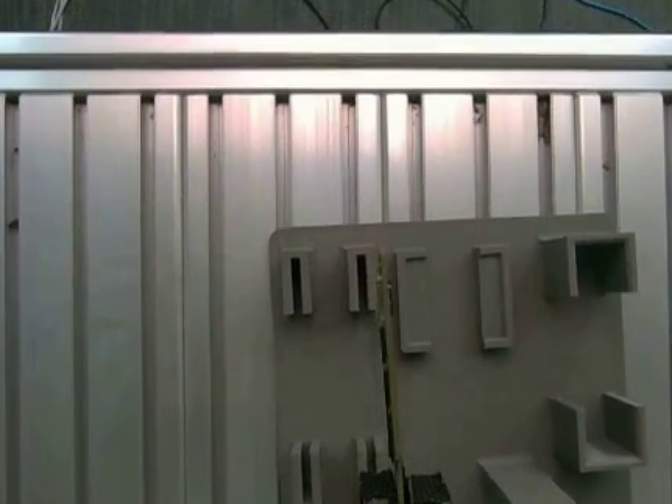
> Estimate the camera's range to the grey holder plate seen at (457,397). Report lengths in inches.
14.2 in
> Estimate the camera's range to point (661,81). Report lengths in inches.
14.8 in
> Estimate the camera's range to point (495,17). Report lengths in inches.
49.2 in
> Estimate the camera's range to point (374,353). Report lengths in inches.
14.2 in
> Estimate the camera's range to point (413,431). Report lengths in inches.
14.1 in
